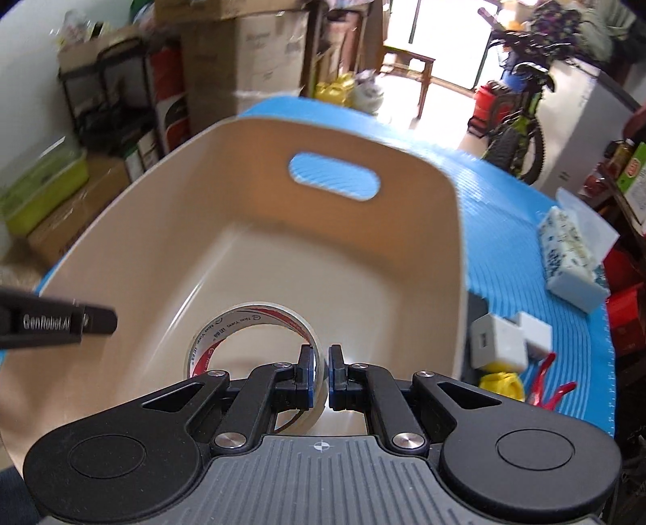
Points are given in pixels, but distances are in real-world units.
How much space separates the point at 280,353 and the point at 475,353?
15.8 cm

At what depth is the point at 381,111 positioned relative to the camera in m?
1.586

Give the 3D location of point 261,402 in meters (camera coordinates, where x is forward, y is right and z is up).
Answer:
(0.073, -0.015, -0.030)

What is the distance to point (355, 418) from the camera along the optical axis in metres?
0.202

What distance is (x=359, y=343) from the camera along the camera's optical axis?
242 millimetres

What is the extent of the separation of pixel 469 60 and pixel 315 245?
3.035m

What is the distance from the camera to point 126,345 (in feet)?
0.622

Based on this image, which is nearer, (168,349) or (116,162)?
(168,349)

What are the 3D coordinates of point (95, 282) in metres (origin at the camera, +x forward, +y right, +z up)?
(0.150, -0.139, 0.002)

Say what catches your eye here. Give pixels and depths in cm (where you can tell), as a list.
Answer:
- open cream bin [452, 242]: 16.9 cm
- clear tape roll [250, 347]
- red clip [539, 385]: 21.5 cm
- tissue pack [569, 259]: 26.9 cm

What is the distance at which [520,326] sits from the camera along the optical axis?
0.242 metres

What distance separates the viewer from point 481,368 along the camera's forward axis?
0.705 ft

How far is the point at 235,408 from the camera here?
7.0cm

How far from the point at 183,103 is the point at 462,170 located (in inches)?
38.37

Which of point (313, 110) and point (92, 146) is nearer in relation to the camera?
point (313, 110)

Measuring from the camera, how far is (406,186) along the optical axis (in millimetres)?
229

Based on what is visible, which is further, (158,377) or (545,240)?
(545,240)

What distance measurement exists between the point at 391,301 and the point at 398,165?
117 mm
